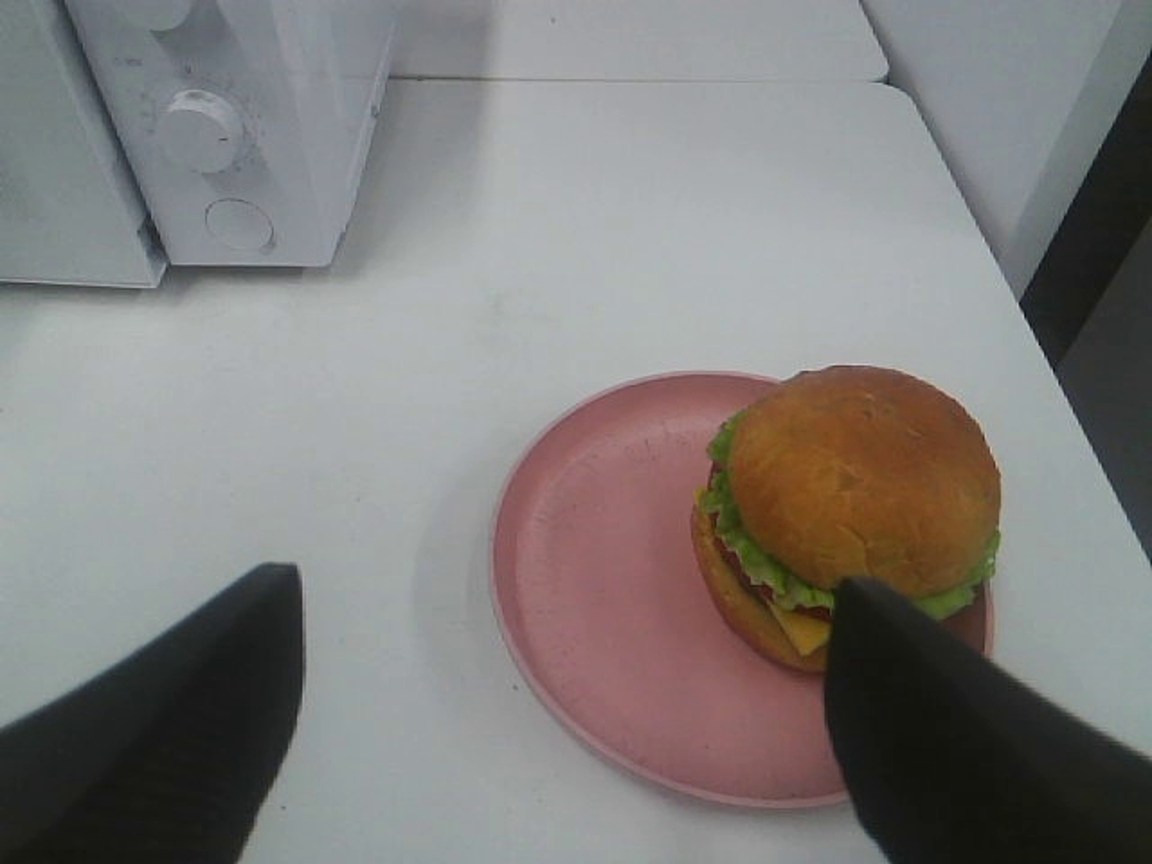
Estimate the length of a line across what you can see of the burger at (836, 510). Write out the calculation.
Actual size ≈ 12.0 cm
Endpoints: (701, 567), (986, 448)
Apparent size = √((986 - 701)² + (567 - 448)²) = 309 px
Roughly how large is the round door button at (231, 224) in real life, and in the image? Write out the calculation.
Actual size ≈ 3.4 cm
Endpoints: (206, 224), (270, 224)
Apparent size = 270 - 206 = 64 px
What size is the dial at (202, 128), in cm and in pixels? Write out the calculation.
Actual size ≈ 3.8 cm
Endpoints: (189, 168), (214, 93)
Apparent size = √((214 - 189)² + (168 - 93)²) = 79 px
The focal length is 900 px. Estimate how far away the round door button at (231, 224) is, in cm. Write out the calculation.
Distance from the camera = focal length × actual size / apparent size = 900 × 3.4 / 64 = 47.8 cm
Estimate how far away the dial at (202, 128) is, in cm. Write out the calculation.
Distance from the camera = focal length × actual size / apparent size = 900 × 3.8 / 79 = 43.3 cm
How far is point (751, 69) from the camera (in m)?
0.698
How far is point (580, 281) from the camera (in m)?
0.532
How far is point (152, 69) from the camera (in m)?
0.424
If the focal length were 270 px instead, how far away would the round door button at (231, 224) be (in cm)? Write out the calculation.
Distance from the camera = focal length × actual size / apparent size = 270 × 3.4 / 64 = 14.3 cm
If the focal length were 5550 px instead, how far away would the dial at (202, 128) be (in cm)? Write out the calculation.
Distance from the camera = focal length × actual size / apparent size = 5550 × 3.8 / 79 = 267.0 cm
